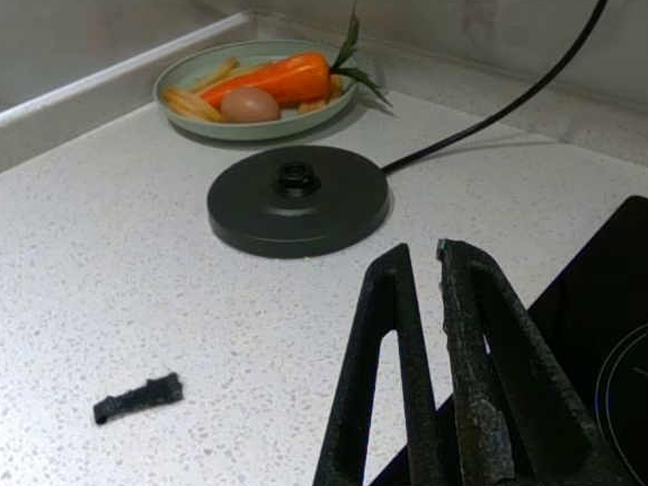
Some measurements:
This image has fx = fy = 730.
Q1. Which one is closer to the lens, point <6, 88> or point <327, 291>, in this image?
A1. point <327, 291>

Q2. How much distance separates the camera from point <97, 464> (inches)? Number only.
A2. 15.5

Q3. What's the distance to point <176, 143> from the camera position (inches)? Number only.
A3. 26.8

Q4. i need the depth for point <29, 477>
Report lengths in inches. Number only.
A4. 15.3

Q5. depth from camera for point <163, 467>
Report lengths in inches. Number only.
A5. 15.3

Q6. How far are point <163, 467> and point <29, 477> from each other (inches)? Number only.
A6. 2.8

